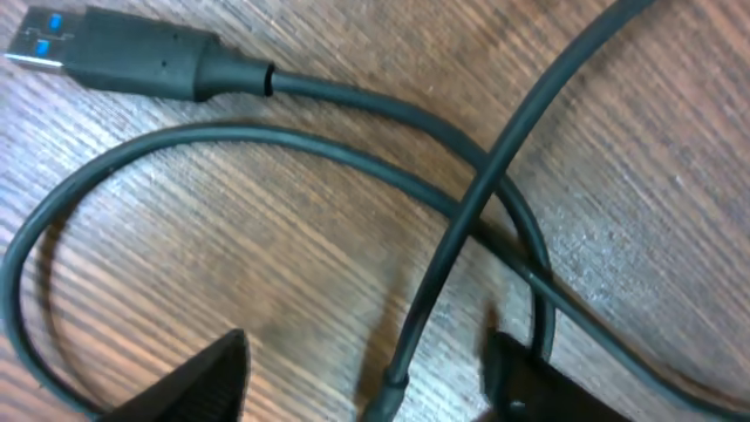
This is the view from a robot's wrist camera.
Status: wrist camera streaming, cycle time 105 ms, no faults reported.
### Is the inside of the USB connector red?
No, it's blue.

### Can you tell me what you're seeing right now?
I see a black cable with a USB plug lying loosely looped on a brown wood-grain surface, with blurry dark gripper tips at the bottom edge.

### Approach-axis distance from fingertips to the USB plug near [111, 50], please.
0.3 inches ahead.

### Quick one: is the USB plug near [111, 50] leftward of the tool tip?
yes

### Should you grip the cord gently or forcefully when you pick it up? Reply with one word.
Gently

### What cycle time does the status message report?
The reported cycle time is 105 ms.

